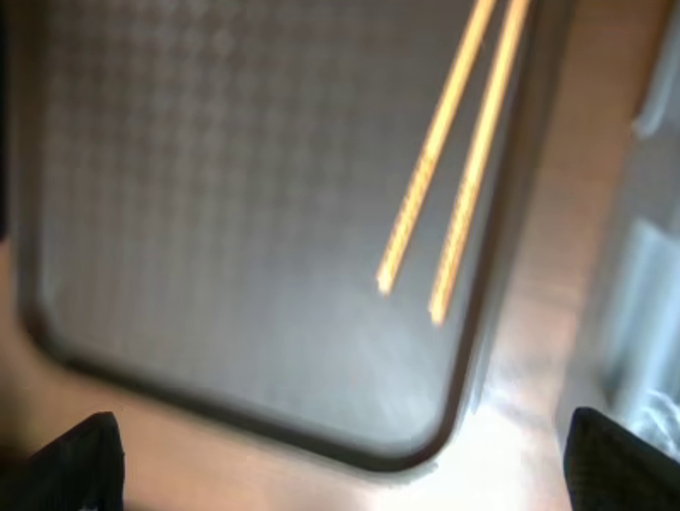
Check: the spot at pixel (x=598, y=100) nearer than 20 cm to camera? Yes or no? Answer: no
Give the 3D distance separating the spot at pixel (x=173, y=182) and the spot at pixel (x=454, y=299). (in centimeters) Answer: 17.4 cm
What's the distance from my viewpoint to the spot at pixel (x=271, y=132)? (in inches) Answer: 11.8 in
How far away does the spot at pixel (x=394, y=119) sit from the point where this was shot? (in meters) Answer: 0.278 m
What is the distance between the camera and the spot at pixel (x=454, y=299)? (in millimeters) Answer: 286 mm
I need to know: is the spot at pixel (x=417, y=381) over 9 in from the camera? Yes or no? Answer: yes
